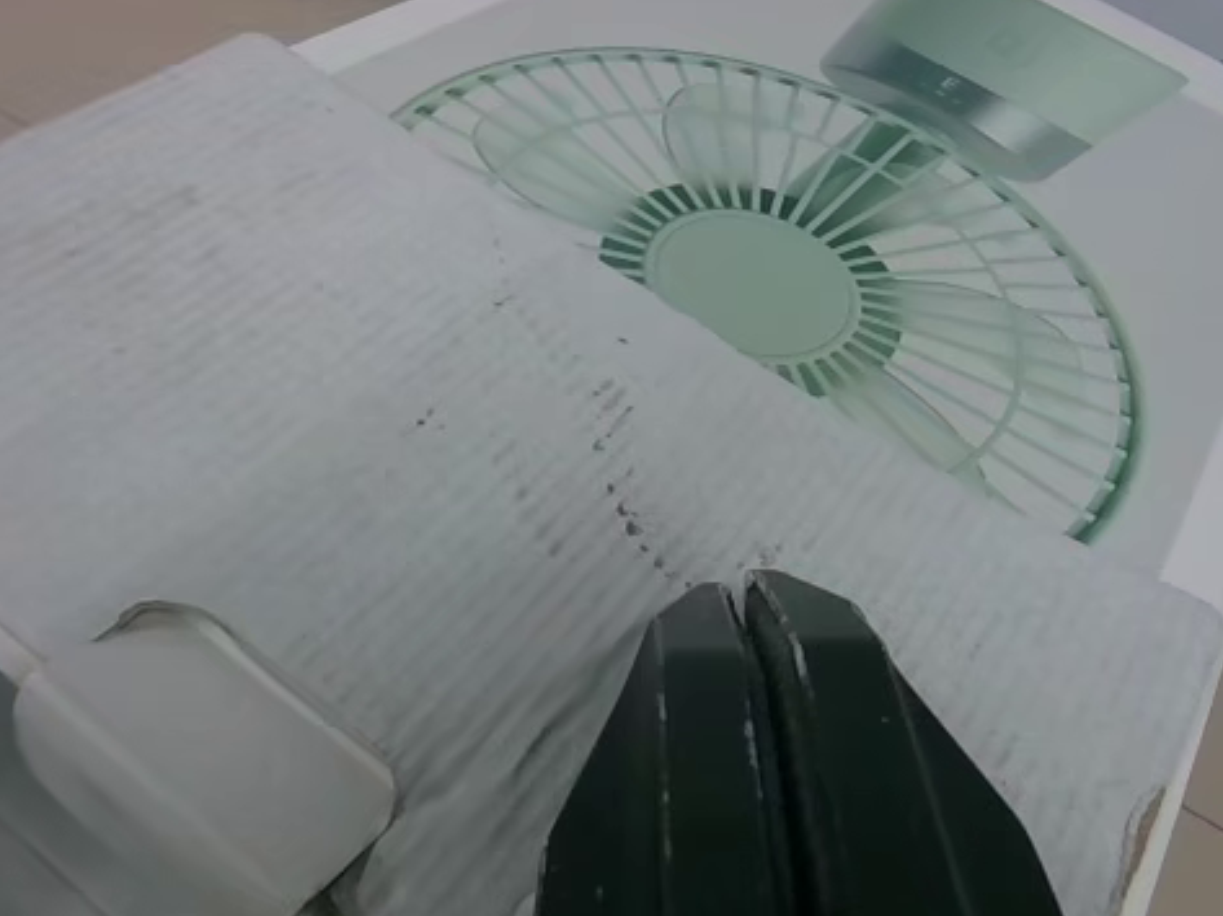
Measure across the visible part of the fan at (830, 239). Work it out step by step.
Real span: about 10.5 cm
Edges: (546, 55), (1130, 433)
Span in the image = sqrt((1130 - 546)^2 + (433 - 55)^2) = 696 px
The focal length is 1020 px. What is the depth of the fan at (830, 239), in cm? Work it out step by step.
Distance = focal length * real span / span in the image = 1020 * 10.5 / 696 = 15.4 cm
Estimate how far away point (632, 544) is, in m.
0.107
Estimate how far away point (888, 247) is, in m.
0.147
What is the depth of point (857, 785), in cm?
6.6
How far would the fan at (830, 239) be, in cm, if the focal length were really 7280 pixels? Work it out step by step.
Distance = focal length * real span / span in the image = 7280 * 10.5 / 696 = 109.8 cm
